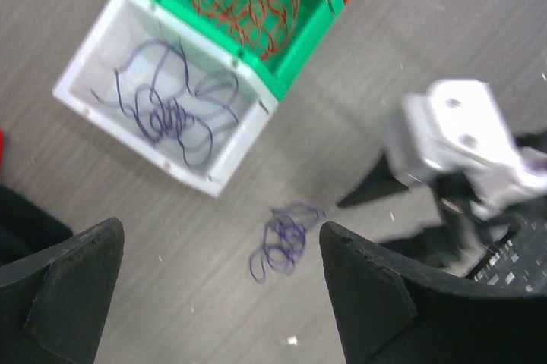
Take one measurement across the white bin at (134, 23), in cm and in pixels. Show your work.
True size ~ 18.4 cm
Edge pixels: (87, 38), (250, 147)
Apparent size = sqrt((250 - 87)**2 + (147 - 38)**2) = 196 px
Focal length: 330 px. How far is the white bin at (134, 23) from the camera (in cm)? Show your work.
Depth = focal length * true size / apparent size = 330 * 18.4 / 196 = 31.0 cm
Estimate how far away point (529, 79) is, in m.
0.37
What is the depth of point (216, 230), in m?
0.39
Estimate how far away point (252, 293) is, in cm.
39.2
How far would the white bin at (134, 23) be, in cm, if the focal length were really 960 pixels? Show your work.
Depth = focal length * true size / apparent size = 960 * 18.4 / 196 = 90.1 cm
